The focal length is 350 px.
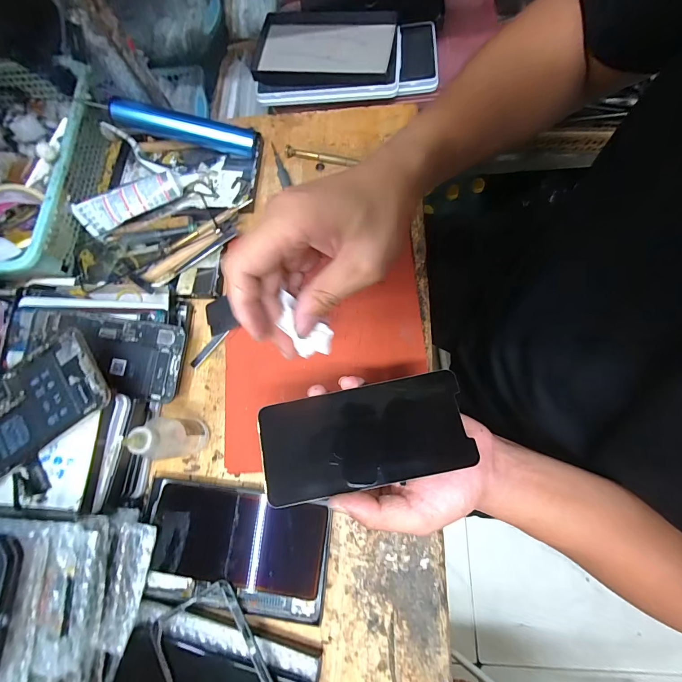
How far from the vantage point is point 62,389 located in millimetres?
286

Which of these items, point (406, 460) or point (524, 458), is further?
point (524, 458)

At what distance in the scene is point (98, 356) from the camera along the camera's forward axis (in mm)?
344

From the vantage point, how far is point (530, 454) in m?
0.280

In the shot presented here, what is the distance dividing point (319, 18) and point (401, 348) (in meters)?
0.432

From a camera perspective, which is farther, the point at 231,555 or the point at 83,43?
the point at 231,555

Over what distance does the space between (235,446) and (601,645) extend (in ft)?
3.461

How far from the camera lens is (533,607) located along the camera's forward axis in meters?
0.866

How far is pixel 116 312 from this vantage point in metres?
0.356

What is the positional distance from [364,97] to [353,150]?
79mm

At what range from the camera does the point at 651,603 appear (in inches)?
10.54

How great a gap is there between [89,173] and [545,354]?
1.755ft

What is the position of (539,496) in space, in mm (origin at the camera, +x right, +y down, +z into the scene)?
(147, 115, 260)

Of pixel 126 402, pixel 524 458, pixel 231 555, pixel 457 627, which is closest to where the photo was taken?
pixel 524 458

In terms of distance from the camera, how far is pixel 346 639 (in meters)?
0.297

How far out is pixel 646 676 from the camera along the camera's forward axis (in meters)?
0.779

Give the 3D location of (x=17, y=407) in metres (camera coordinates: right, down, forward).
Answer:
(-0.266, 0.055, 0.289)

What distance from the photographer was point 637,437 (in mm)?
255

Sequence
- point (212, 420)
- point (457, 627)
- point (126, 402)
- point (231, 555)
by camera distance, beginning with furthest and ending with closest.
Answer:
point (457, 627), point (231, 555), point (212, 420), point (126, 402)

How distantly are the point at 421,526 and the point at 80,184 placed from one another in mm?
484

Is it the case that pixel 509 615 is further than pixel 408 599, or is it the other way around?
pixel 509 615

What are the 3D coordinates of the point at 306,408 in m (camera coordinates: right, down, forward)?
(-0.026, 0.050, 0.263)

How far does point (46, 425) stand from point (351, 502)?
25.1cm
